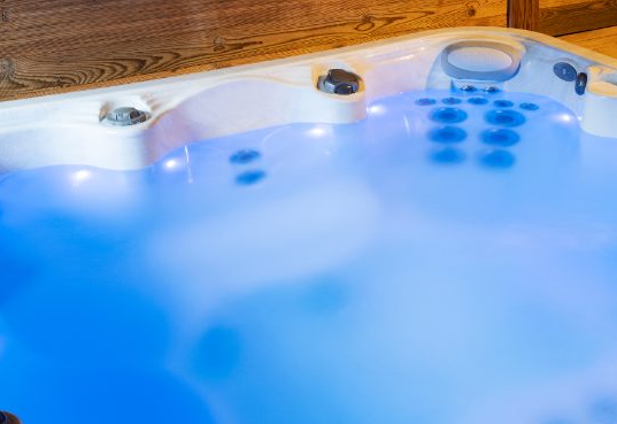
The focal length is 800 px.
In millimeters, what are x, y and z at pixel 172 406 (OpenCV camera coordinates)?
(-231, 335, 1417)

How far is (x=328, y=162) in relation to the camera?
2162 millimetres

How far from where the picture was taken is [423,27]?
286 cm

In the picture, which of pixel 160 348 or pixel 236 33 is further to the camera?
pixel 236 33

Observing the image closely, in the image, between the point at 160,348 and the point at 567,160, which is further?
the point at 567,160

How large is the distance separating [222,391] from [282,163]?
0.85m

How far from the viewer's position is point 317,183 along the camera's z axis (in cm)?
208

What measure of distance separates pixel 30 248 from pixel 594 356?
1.24 m

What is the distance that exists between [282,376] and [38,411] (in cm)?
41

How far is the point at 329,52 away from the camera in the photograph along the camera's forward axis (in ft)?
7.77

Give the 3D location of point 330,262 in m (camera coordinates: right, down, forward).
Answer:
(0.05, 0.11, 1.77)

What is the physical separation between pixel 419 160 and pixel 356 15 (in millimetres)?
805

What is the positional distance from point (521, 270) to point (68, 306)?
0.94m

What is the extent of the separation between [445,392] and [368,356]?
172 mm

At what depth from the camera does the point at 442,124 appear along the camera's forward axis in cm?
229

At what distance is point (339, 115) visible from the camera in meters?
2.26

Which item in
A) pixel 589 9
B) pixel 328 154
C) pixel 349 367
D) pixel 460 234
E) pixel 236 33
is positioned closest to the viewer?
pixel 349 367

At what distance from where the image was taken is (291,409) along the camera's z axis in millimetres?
1384

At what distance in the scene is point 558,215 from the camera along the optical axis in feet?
6.17

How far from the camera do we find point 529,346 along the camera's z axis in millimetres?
1471

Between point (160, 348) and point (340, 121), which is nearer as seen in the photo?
point (160, 348)

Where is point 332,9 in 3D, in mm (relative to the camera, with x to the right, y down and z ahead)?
(83, -678, 2694)

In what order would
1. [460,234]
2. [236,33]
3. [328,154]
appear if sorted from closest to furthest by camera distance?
[460,234]
[328,154]
[236,33]
